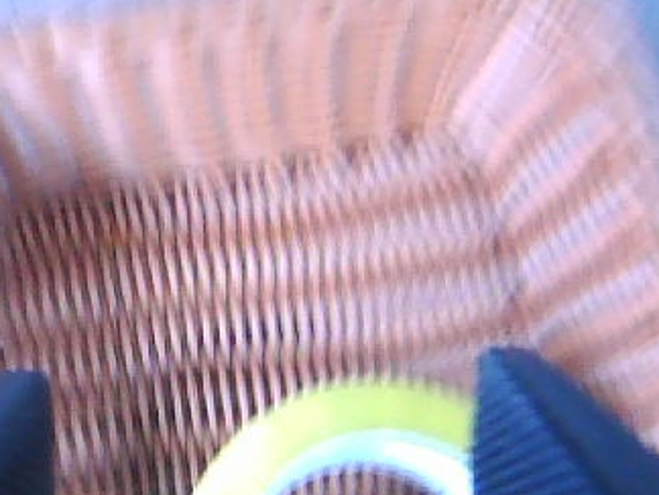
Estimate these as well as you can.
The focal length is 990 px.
Looking at this photo, what's the depth of the basket @ <592, 196>? (Unit: cm) Use a full sentence. The z-distance from the camera to the basket @ <592, 196> is 30.8 cm.
What distance separates the tape @ <328, 438> from the basket @ <592, 196>? (Unit: cm) Use a full sentence. As the crow flies, the tape @ <328, 438> to the basket @ <592, 196> is 11.0 cm.
Which lies at the greater depth: the tape @ <328, 438> or the surface at <407, 147>? Use a full sentence. Of the tape @ <328, 438> and the surface at <407, 147>, the one sitting further away is the surface at <407, 147>.
Please verify whether the lens is less than 15 cm from the surface at <39, 314>. (yes/no) No
